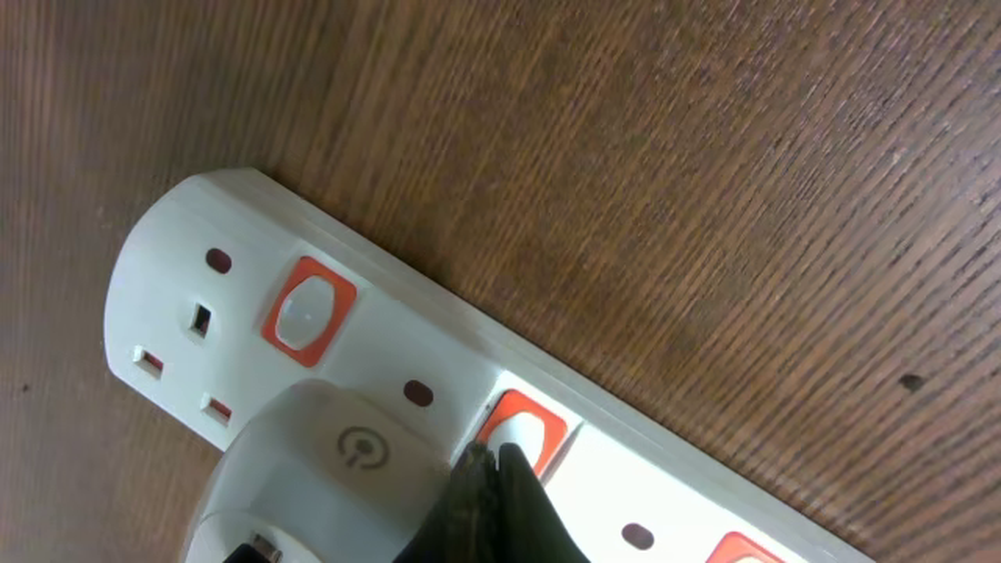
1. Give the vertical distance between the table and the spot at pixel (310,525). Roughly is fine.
Roughly 6 cm
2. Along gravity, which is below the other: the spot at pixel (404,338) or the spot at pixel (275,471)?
The spot at pixel (404,338)
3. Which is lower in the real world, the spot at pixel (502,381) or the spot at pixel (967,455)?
The spot at pixel (967,455)
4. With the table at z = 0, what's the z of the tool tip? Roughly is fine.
Roughly 4 cm
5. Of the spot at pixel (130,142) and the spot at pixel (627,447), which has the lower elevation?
The spot at pixel (130,142)
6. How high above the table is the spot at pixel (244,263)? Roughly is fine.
Roughly 2 cm
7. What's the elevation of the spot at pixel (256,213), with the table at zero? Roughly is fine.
Roughly 2 cm
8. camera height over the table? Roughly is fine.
Roughly 11 cm
